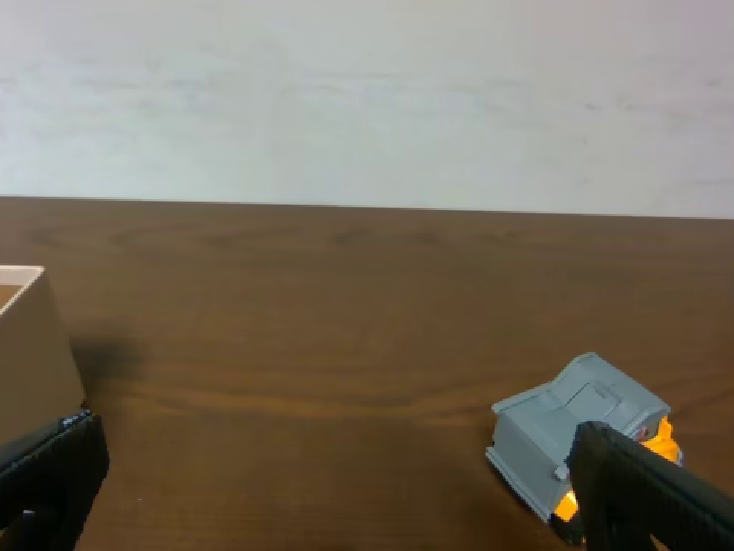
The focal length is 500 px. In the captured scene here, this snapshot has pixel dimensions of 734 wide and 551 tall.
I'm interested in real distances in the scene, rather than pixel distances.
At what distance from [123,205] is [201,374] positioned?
0.332 meters

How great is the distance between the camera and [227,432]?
305 millimetres

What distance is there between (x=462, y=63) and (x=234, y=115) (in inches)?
9.80

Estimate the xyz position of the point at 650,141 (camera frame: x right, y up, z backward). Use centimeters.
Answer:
(31.9, 15.1, -57.9)

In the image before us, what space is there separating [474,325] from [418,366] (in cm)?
7.5

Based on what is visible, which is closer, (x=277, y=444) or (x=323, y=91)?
(x=277, y=444)

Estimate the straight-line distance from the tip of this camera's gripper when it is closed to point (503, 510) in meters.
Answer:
0.218

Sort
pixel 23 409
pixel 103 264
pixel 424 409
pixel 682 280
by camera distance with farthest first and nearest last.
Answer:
1. pixel 682 280
2. pixel 103 264
3. pixel 424 409
4. pixel 23 409

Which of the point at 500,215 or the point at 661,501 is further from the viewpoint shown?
the point at 500,215

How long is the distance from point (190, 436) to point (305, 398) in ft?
0.254

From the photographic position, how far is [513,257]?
0.523 m

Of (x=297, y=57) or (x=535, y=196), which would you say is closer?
(x=297, y=57)

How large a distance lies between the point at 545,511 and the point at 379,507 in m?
0.083

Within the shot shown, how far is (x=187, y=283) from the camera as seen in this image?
1.464ft

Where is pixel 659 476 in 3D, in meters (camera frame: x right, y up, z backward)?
(0.043, -0.029, -0.075)

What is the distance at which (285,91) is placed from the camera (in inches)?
20.61

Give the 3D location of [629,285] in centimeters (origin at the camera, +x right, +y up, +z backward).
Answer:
(24.9, -0.9, -48.9)

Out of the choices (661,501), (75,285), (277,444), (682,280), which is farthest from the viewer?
(682,280)

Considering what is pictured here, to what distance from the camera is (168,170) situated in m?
0.567

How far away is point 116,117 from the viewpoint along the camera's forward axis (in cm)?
53.2

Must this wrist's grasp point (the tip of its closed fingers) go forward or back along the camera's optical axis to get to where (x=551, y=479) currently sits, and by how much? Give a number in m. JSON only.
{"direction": "forward", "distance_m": 0.139}

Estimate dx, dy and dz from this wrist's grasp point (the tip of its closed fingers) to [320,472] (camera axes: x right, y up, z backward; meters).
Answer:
(-0.021, -0.079, -0.191)

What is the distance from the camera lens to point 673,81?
54.5 centimetres

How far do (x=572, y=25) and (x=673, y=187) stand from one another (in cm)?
23.7

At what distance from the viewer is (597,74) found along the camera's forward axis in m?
0.537

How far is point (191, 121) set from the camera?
53.7 cm

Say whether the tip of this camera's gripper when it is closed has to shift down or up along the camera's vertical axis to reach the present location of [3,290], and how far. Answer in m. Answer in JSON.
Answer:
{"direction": "up", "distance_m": 0.026}
